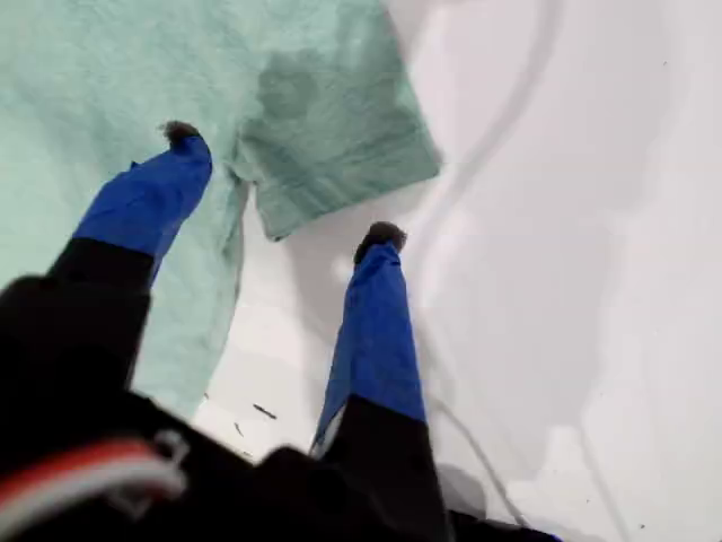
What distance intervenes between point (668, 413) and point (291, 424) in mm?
201

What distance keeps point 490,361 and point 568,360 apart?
37 mm

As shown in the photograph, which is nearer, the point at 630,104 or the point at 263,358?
the point at 630,104

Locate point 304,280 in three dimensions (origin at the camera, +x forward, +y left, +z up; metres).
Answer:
(0.296, 0.028, -0.005)

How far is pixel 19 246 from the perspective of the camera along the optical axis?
0.330 m

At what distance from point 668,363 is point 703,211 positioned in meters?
0.072

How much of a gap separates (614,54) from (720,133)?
5.1 centimetres

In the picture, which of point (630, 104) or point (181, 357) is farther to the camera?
point (181, 357)

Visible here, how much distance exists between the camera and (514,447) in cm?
29.6

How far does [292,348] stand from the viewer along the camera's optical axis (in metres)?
0.314

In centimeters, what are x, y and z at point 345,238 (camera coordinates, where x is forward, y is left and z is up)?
(28.0, 0.6, 1.7)

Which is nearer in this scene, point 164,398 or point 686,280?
point 686,280

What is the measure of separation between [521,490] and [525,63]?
0.220 metres

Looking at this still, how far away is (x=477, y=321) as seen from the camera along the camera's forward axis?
0.275m

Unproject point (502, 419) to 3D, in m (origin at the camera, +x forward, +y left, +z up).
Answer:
(0.292, -0.076, -0.078)

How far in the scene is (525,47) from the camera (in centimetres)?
22.5

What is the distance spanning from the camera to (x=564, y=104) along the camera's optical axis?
0.229m

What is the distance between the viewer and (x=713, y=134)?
0.712ft

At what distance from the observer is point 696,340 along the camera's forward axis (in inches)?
9.84

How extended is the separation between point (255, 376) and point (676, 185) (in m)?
0.236

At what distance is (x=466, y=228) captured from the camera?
260 mm
